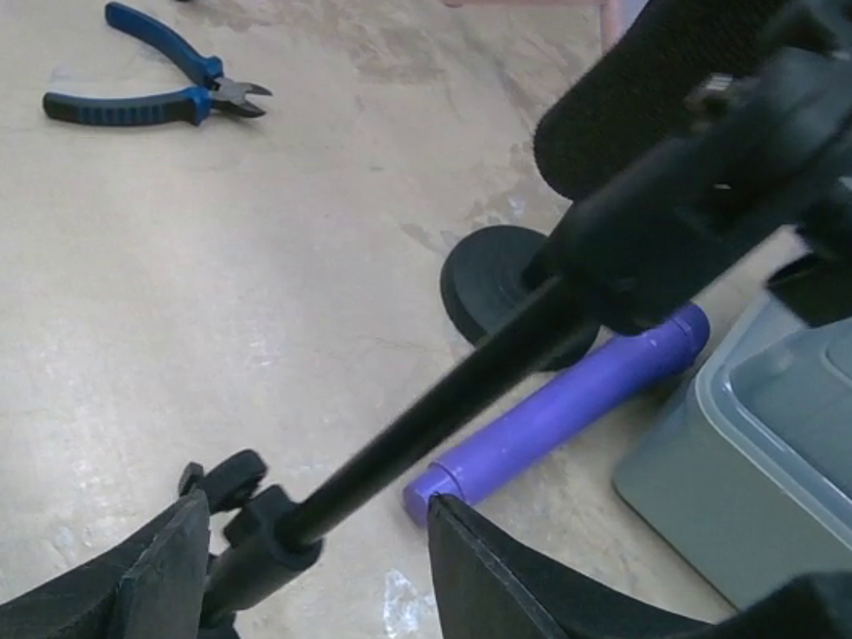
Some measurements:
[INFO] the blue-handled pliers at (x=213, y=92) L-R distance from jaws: left by 0.073m
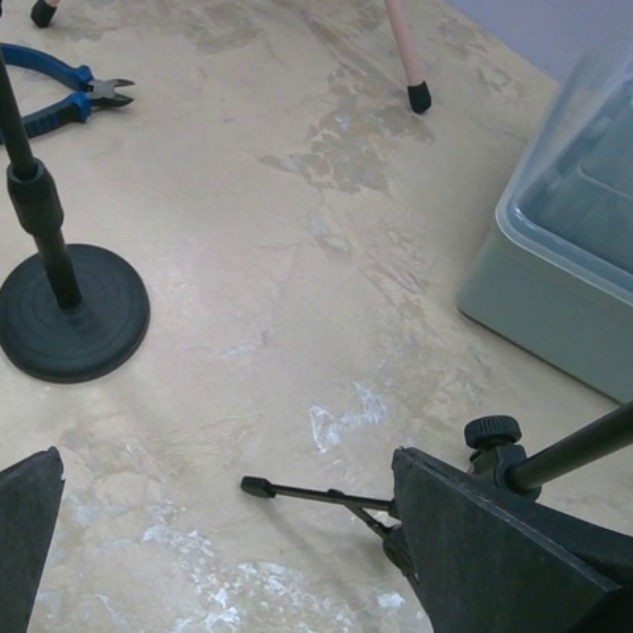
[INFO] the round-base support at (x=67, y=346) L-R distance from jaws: left by 0.110m
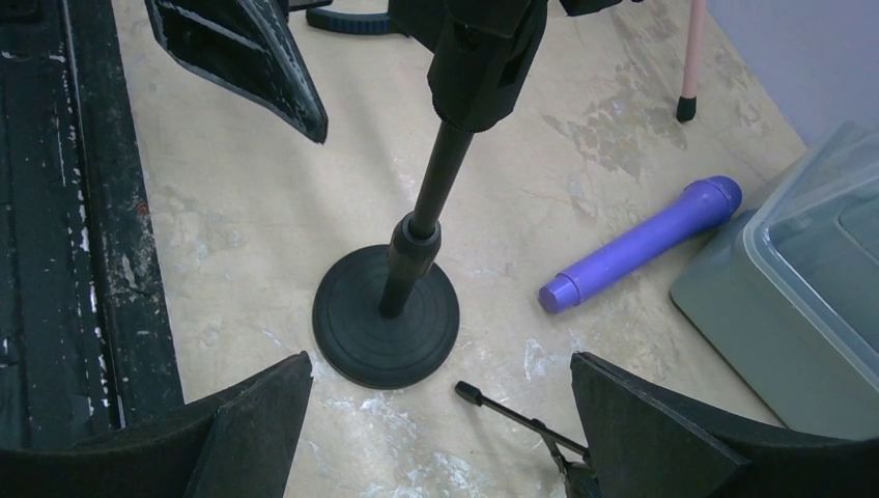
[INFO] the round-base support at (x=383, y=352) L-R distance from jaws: left by 0.042m
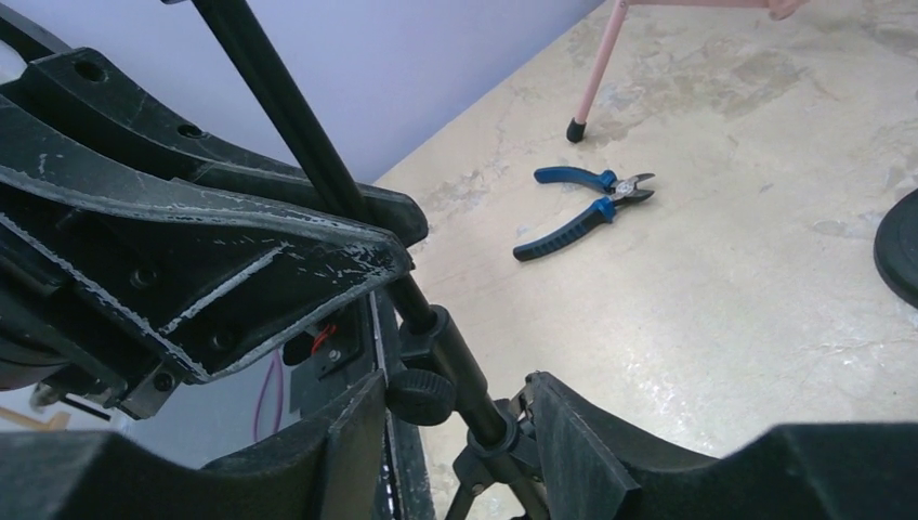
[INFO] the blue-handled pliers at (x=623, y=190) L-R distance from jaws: right by 0.155m
